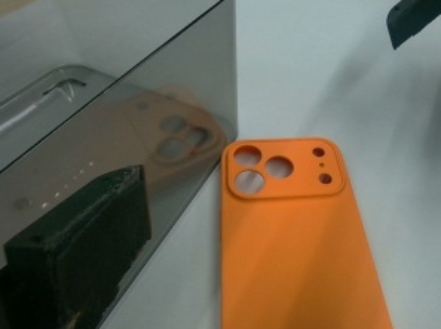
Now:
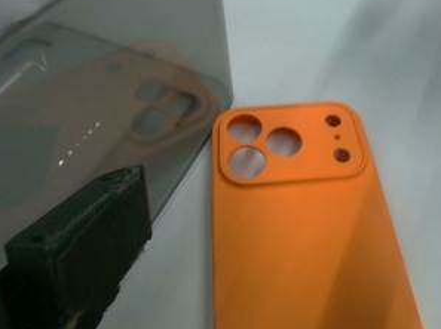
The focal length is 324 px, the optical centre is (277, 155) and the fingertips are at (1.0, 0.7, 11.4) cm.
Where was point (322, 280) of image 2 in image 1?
[309, 277]
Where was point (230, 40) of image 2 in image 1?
[236, 88]
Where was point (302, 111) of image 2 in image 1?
[294, 144]
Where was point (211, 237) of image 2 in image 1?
[219, 240]
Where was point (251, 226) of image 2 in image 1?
[252, 231]
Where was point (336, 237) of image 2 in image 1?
[320, 242]
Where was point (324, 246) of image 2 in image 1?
[310, 249]
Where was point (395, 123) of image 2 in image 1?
[369, 156]
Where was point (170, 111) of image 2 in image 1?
[186, 141]
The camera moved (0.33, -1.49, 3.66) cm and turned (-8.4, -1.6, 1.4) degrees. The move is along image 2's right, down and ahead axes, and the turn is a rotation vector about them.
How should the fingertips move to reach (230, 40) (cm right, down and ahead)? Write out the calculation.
Same point in image 1: (236, 88)
Lens distortion: small
Corrected for the turn = (236, 88) rotated by (8.4, 1.6, -1.4) degrees = (241, 38)
Shift in x = 241 - 230 = 11 px
Pixels from centre = 241 - 277 = -36 px
Depth = (focal length × move right - pixels from centre × move ahead) / shift = (324 × 0.33 - (-36) × 3.66) / 11 = (106.92 - (-131.76)) / 11 = 238.68 / 11 = 21.7 cm
Right of the camera = (x - centre x) × depth / focal length = (230 - 277) × 21.7 / 324 = -3.1 cm
Down from the camera = (y - centre y) × depth / focal length = (40 - 155) × 21.7 / 324 = -7.7 cm
From the fingertips = (right, down, depth) - fingertips = (-3.1, -7.7, 21.7) - (1.0, 0.7, 11.4) = (-4.1, -8.4, 10.3) cm
Between the fingers? no
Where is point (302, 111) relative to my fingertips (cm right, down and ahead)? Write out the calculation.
Same point in image 1: (294, 144)
Lens distortion: small
Corrected for the turn = (294, 144) rotated by (8.4, 1.6, -1.4) degrees = (303, 95)
Shift in y = 95 - 111 = -16 px
Pixels from centre = 95 - 155 = -60 px
Depth = (focal length × move down - pixels from centre × move ahead) / shift = (324 × (-1.49) - (-60) × 3.66) / (-16) = (-482.76 - (-219.6)) / (-16) = -263.16 / (-16) = 16.4 cm
Right of the camera = (x - centre x) × depth / focal length = (302 - 277) × 16.4 / 324 = 1.3 cm
Down from the camera = (y - centre y) × depth / focal length = (111 - 155) × 16.4 / 324 = -2.2 cm
From the fingertips = (right, down, depth) - fingertips = (1.3, -2.2, 16.4) - (1.0, 0.7, 11.4) = (0.3, -2.9, 5.0) cm
Between the fingers? no
